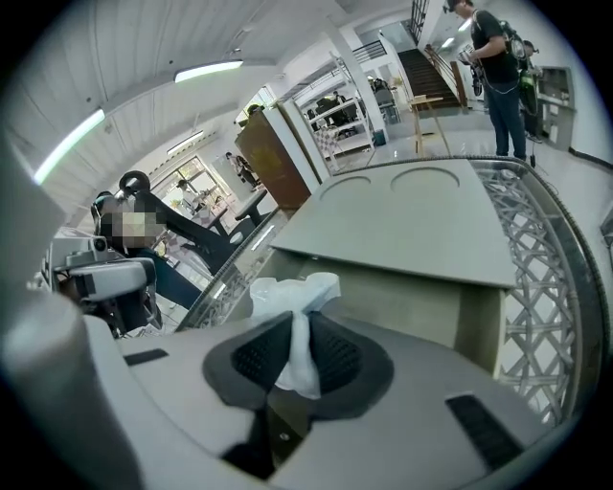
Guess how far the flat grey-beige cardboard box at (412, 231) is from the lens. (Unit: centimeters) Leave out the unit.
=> 10.1
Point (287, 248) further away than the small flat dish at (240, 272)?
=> No small flat dish in this image
